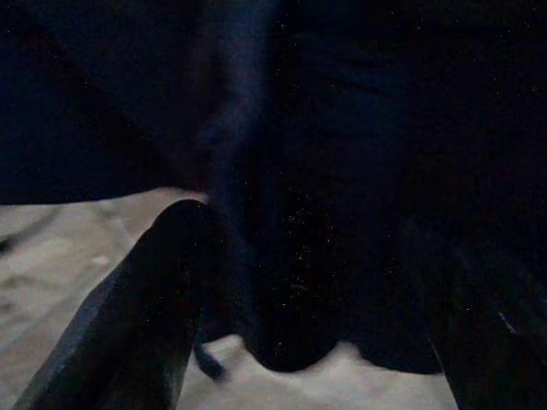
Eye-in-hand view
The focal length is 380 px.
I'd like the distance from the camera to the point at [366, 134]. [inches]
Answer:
3.7
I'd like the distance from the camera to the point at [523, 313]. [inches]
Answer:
2.3
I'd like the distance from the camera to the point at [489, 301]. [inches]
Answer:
2.5
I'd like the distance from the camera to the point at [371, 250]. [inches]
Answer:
3.8
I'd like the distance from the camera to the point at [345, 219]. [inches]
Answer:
3.9
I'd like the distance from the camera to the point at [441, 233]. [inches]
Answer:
3.1
